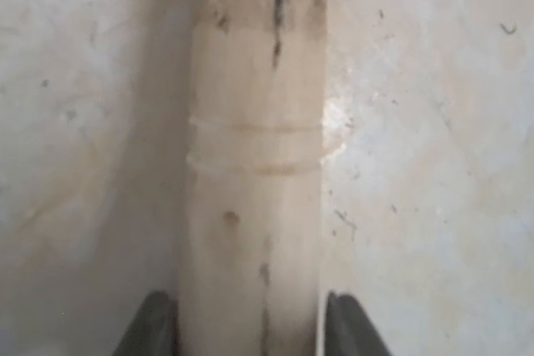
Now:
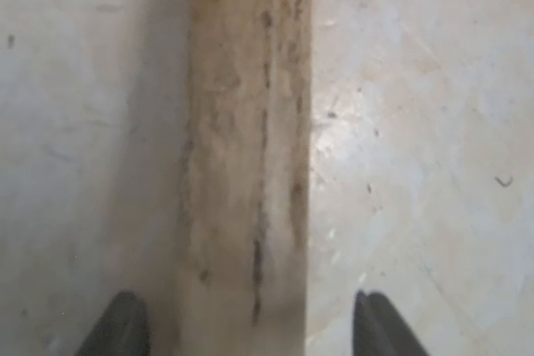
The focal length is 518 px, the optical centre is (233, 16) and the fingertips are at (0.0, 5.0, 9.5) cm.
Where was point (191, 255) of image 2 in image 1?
[209, 6]
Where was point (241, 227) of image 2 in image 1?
out of view
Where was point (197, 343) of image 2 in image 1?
[213, 92]
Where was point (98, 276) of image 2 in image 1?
[119, 58]
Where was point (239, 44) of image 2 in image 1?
out of view
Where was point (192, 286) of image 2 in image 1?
[210, 36]
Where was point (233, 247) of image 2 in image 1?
out of view
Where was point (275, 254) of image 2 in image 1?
[295, 1]
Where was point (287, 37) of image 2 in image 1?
out of view
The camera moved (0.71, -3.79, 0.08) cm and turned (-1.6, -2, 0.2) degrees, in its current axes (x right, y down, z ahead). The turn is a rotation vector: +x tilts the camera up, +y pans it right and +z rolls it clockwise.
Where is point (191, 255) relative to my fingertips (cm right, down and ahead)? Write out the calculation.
In image 1: (209, 6)
Lens distortion: small
Corrected for the turn = (209, 6) rotated by (1.6, 2, -0.2) degrees = (227, -8)
Shift in y = -8 - 255 = -263 px
Pixels from centre = -8 - 16 = -24 px
Depth = (focal length × move down - pixels from centre × move ahead) / shift = (518 × (-3.79) - (-24) × 0.08) / (-263) = (-1963.22 - (-1.92)) / (-263) = -1961.3 / (-263) = 7.5 cm
Right of the camera ≈ -0.6 cm
Down from the camera ≈ 3.2 cm
Offset = (right, down, depth) - fingertips = (-0.6, 3.2, 7.5) - (0.0, 5.0, 9.5) = (-0.6, -1.8, -2.0) cm
Would closing now pinch that exact spot? no
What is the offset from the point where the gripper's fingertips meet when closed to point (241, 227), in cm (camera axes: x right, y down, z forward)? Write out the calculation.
In image 1: out of view, so can't triangulate
Depth ≈ 7.8 cm
Right of the camera ≈ 0.1 cm
Down from the camera ≈ 3.0 cm
Offset = (right, down, depth) - fingertips = (0.1, 3.0, 7.8) - (0.0, 5.0, 9.5) = (0.1, -2.0, -1.7) cm
Would closing now pinch that exact spot? no
